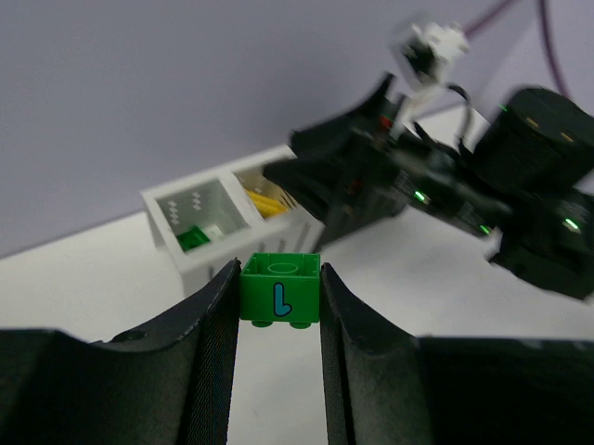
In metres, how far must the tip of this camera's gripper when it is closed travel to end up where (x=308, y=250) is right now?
0.37

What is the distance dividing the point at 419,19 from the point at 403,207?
281 mm

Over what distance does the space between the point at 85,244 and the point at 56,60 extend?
25.1 cm

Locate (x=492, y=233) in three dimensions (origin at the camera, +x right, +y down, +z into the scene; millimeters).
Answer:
(160, 7, 294)

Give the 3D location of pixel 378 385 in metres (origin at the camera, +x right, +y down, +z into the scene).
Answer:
(0.012, 0.023, 0.051)

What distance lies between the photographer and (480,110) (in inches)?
33.89

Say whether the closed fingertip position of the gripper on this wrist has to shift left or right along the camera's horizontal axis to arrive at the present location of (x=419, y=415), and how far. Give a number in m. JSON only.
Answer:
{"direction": "right", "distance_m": 0.019}

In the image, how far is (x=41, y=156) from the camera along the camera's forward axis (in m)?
0.38

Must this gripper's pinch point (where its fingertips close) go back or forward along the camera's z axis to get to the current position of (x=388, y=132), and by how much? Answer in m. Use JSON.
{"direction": "forward", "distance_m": 0.119}

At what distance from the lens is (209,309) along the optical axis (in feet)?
0.31

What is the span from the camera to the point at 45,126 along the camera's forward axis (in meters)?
0.35

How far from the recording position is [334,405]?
0.09 m

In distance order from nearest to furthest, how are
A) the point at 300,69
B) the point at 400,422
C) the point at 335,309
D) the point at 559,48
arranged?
the point at 400,422 → the point at 335,309 → the point at 300,69 → the point at 559,48

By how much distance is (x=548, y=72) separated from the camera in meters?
0.72

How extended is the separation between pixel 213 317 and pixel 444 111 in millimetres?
838

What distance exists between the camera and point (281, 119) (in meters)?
0.54

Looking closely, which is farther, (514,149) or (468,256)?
(468,256)

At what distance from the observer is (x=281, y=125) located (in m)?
0.55

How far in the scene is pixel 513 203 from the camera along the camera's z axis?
279 mm

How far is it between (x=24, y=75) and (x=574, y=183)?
441 mm

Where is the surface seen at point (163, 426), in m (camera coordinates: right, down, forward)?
(-0.025, 0.038, 0.067)

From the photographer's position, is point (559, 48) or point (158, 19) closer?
point (158, 19)

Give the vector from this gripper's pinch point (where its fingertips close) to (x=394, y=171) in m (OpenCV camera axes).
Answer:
(0.086, -0.060, 0.143)

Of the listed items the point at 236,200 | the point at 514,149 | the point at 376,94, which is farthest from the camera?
the point at 236,200

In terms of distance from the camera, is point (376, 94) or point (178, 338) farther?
point (376, 94)

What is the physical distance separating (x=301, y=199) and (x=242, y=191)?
10.3 centimetres

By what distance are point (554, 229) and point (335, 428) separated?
25.2 centimetres
